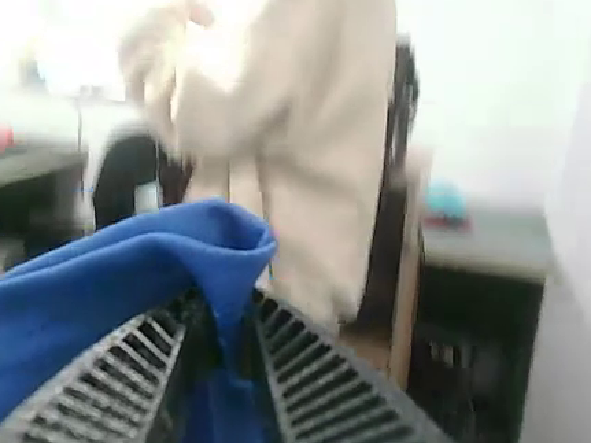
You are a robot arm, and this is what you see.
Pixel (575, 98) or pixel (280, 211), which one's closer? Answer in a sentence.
Pixel (280, 211) is in front.
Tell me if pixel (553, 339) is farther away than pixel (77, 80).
no
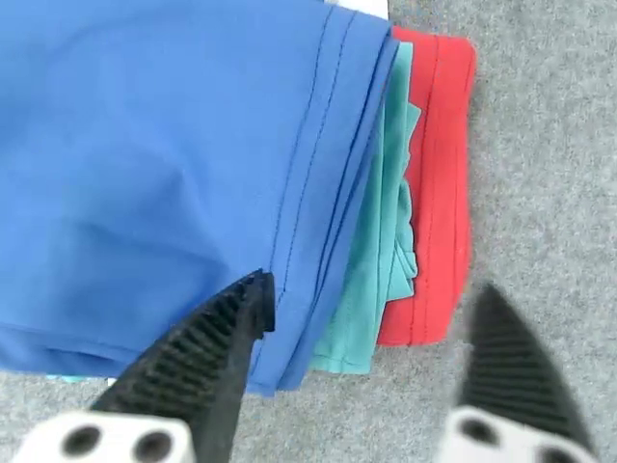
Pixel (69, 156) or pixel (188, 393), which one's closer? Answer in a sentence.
Pixel (188, 393) is in front.
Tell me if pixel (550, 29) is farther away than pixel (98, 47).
yes
